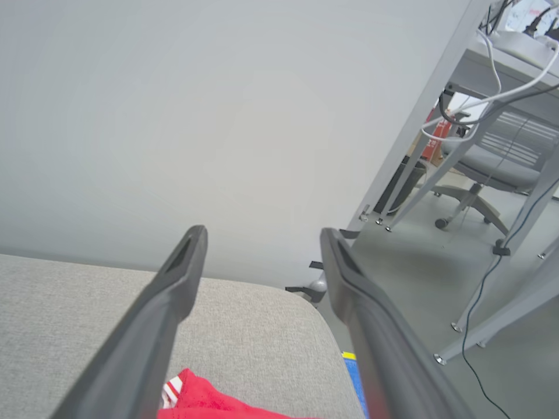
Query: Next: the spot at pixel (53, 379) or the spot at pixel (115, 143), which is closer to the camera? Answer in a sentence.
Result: The spot at pixel (53, 379) sits closer.
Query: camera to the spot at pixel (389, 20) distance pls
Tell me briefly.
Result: Around 15.4 inches.
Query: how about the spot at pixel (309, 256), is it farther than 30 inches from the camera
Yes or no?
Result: No
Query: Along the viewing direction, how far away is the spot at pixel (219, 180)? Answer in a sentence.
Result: That's 19.3 inches.
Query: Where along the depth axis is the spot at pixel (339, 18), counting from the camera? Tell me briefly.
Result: Estimated at 15.0 inches.
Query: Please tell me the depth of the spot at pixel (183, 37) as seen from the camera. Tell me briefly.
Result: 14.4 inches.
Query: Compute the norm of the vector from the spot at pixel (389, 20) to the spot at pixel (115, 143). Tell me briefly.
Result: Best guess: 17.2 inches.
